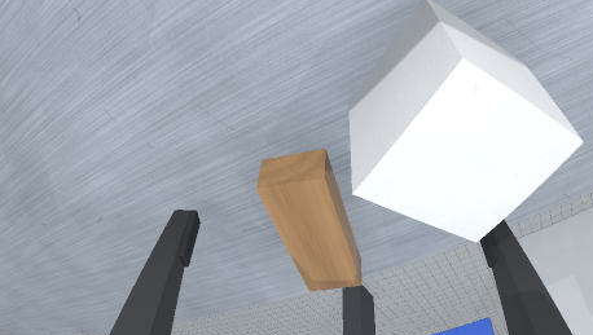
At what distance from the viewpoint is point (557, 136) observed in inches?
2.72

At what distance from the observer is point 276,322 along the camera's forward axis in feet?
5.949

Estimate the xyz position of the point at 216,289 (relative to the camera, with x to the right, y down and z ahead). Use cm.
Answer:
(-3.7, 5.6, 18.0)

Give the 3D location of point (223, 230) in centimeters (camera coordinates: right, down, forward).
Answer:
(-2.8, 2.4, 15.1)

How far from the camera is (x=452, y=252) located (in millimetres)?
1388

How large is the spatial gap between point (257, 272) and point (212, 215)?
3.7 centimetres

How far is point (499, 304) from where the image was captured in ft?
5.386

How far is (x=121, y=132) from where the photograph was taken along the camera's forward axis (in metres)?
0.124

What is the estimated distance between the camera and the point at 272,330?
1873mm

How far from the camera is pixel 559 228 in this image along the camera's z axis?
4.049 feet

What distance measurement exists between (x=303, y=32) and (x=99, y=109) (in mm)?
70

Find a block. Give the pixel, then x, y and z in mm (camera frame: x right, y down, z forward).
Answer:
[311, 219], at (4, 16, 123)

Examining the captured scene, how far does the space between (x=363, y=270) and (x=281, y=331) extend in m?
1.876

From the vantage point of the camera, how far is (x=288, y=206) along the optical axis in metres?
0.120
